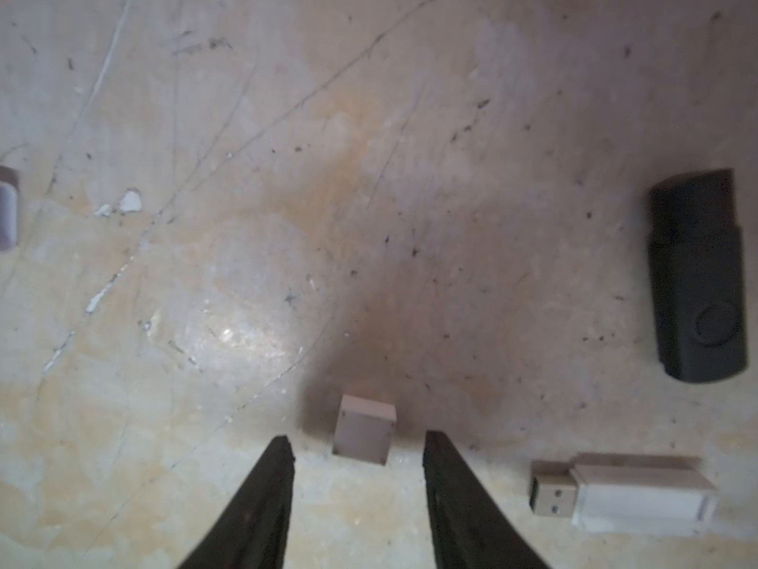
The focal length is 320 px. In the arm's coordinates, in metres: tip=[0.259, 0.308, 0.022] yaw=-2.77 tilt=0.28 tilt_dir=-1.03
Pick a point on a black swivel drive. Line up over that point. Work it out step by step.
Black swivel drive: at (698, 280)
Where the gripper would land: (357, 447)
Error right in the picture ≈ 0.091 m
Error up in the picture ≈ 0.052 m
Picture right, in the arm's axes = (cos(yaw), sin(yaw)) = (cos(-2.77), sin(-2.77)) = (-0.932, -0.363)
Picture up, in the arm's axes = (-sin(yaw), cos(yaw)) = (0.363, -0.932)
Move = error right · picture right + error up · picture up = 0.091 · (-0.932, -0.363) + 0.052 · (0.363, -0.932) = (-0.066, -0.081) m
Goal = tip + move = (0.259, 0.308) + (-0.066, -0.081) = (0.193, 0.227) m
Length of the move = √((-0.066)² + (-0.081)²) = 0.104 m
Lined up already (within 0.02 m)? 0.104 ≥ 0.02, so no
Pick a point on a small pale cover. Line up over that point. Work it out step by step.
Small pale cover: at (363, 429)
Where the gripper would land: (357, 447)
Error right in the picture ≈ 0.002 m
Error up in the picture ≈ 0.006 m
Picture right, in the arm's axes = (cos(yaw), sin(yaw)) = (cos(-2.77), sin(-2.77)) = (-0.932, -0.363)
Picture up, in the arm's axes = (-sin(yaw), cos(yaw)) = (0.363, -0.932)
Move = error right · picture right + error up · picture up = 0.002 · (-0.932, -0.363) + 0.006 · (0.363, -0.932) = (0.000, -0.006) m
Goal = tip + move = (0.259, 0.308) + (0.000, -0.006) = (0.259, 0.302) m
Length of the move = √(0.000² + (-0.006)²) = 0.006 m
Lined up already (within 0.02 m)? 0.006 < 0.02, so yes
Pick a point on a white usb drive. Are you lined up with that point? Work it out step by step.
White usb drive: at (621, 497)
Where the gripper would land: (357, 447)
Error right in the picture ≈ 0.086 m
Error up in the picture ≈ -0.016 m
Picture right, in the arm's axes = (cos(yaw), sin(yaw)) = (cos(-2.77), sin(-2.77)) = (-0.932, -0.363)
Picture up, in the arm's axes = (-sin(yaw), cos(yaw)) = (0.363, -0.932)
Move = error right · picture right + error up · picture up = 0.086 · (-0.932, -0.363) + (-0.016) · (0.363, -0.932) = (-0.086, -0.016) m
Goal = tip + move = (0.259, 0.308) + (-0.086, -0.016) = (0.173, 0.292) m
Length of the move = √((-0.086)² + (-0.016)²) = 0.087 m
Lined up (within 0.02 m)? 0.087 ≥ 0.02, so no
